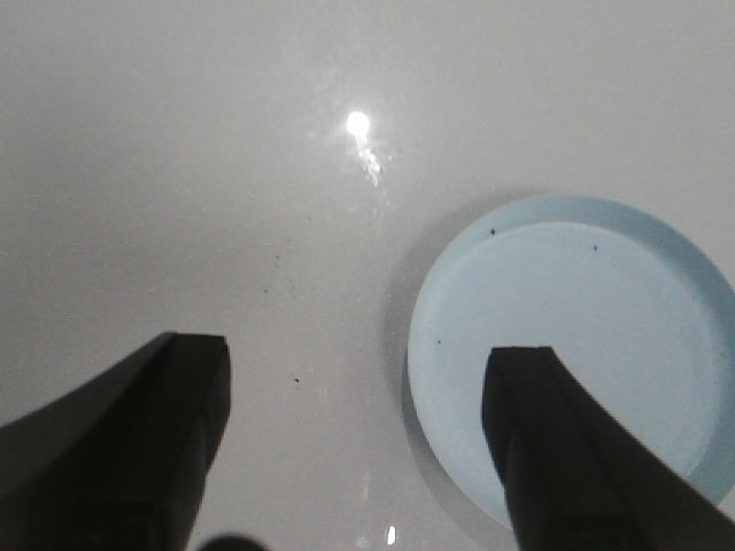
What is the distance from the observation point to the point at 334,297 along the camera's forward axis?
0.317 metres

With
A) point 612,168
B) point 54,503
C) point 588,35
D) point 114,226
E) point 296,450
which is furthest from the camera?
point 588,35

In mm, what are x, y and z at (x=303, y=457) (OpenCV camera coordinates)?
(-34, 108, 293)

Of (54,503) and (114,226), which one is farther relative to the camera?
(114,226)

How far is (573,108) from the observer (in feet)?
1.177

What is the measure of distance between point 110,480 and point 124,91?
323 millimetres

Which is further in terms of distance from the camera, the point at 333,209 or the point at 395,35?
the point at 395,35

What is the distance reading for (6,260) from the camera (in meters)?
0.313

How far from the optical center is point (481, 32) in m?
0.372

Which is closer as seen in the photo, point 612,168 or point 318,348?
point 318,348

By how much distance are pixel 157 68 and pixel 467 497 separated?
12.11 inches

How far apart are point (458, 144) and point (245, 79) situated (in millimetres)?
139

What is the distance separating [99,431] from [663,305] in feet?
1.057

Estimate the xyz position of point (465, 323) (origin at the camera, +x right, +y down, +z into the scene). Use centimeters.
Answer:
(5.5, 4.1, 31.6)

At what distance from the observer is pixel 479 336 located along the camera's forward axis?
1.032 ft

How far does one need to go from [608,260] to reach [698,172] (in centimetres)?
8.5

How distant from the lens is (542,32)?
37.5 centimetres

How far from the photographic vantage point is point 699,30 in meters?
0.381

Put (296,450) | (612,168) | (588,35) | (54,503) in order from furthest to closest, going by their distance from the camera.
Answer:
(588,35)
(612,168)
(296,450)
(54,503)

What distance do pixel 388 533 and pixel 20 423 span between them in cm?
24.6

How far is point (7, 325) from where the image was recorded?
0.303 meters

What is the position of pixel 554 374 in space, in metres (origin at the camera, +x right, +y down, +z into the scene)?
(0.033, 0.022, 0.099)

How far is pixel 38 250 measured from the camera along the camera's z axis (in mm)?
316
